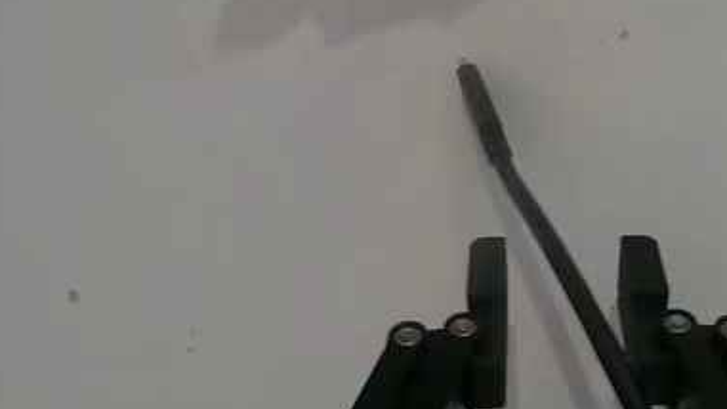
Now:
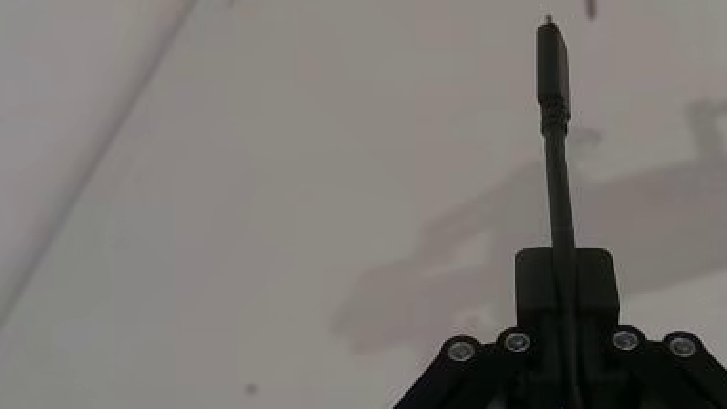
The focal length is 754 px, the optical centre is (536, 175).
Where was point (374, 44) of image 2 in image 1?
out of view
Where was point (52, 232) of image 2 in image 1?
out of view
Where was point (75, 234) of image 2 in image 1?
out of view
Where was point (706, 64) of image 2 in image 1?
out of view
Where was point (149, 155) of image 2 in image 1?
out of view
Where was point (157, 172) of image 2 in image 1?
out of view
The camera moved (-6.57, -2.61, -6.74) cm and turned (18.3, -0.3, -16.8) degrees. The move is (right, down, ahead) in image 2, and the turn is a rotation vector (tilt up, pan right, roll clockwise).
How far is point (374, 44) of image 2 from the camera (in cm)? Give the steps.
Same point in image 1: out of view, so can't triangulate
Depth ≈ 47.5 cm
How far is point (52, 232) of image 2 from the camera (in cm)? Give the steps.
Same point in image 1: out of view, so can't triangulate
Depth ≈ 45.3 cm
